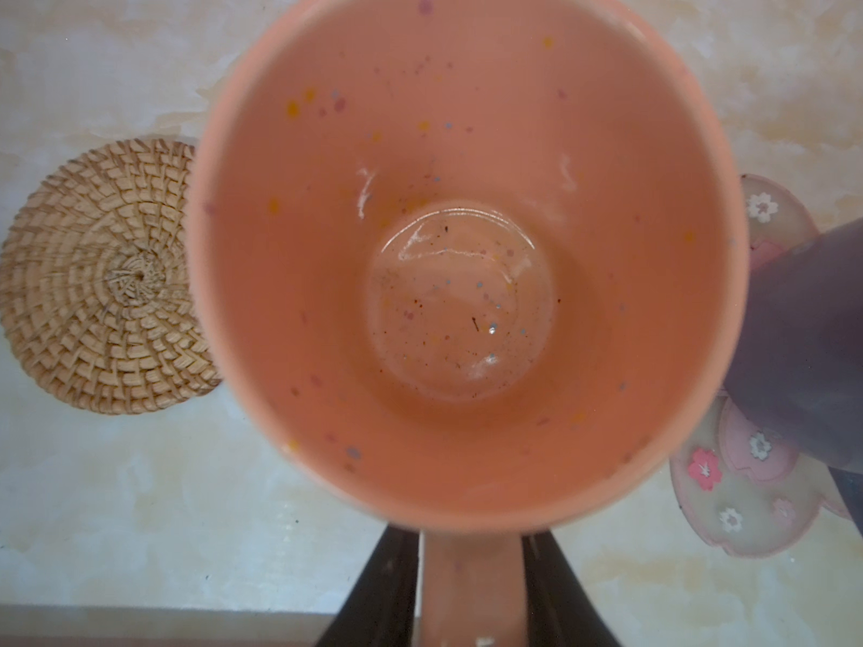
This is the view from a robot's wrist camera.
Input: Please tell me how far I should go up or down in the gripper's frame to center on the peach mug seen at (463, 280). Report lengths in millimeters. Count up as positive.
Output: 39
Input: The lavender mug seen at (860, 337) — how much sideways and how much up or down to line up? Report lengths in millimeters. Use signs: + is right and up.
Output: [108, 38]
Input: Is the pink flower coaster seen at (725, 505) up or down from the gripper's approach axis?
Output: down
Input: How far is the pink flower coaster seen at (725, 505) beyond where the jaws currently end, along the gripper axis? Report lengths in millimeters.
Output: 43
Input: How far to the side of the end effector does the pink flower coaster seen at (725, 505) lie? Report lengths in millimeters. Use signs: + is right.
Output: 113
